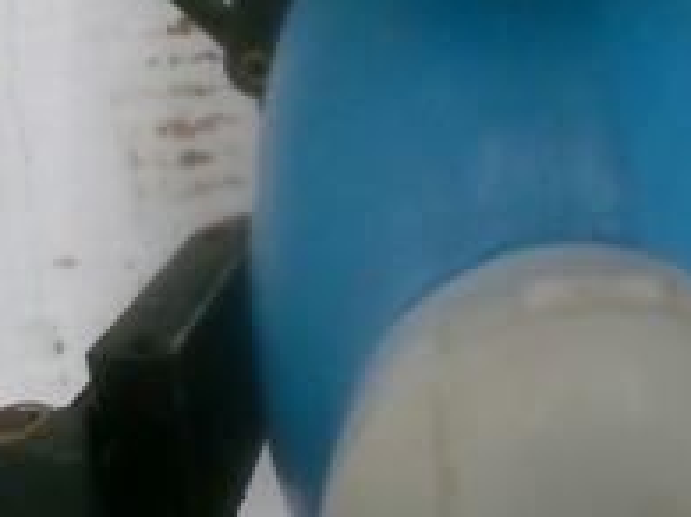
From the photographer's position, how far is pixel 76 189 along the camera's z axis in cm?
28.4

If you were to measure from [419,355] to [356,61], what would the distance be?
0.03m

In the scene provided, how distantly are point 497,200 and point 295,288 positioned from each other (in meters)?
0.02

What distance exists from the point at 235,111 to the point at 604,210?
0.22 m

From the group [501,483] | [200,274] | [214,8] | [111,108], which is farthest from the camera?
[111,108]

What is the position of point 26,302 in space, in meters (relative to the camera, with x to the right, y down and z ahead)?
(-0.114, 0.016, 0.293)

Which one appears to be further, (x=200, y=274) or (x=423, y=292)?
(x=200, y=274)

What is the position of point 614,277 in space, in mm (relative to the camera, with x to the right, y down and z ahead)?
(21, 2, 59)

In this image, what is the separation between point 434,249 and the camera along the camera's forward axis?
0.07m

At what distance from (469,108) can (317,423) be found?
0.03 meters

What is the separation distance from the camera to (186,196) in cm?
28.0

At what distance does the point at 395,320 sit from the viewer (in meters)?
0.07

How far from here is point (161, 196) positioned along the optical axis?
0.28 m

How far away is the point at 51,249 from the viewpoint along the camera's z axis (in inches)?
11.37

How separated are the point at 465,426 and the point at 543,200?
0.02 m

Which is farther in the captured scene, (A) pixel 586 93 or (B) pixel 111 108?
(B) pixel 111 108

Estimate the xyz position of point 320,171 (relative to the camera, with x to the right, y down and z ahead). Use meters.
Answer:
(-0.002, -0.008, 0.074)

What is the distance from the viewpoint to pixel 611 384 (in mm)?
53

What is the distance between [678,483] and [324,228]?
1.48 inches

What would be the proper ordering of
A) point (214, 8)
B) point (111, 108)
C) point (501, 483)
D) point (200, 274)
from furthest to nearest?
point (111, 108) > point (214, 8) > point (200, 274) > point (501, 483)

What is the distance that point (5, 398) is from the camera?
30.0 cm

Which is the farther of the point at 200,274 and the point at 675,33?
the point at 200,274

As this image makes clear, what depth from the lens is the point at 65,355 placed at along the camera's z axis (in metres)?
0.29
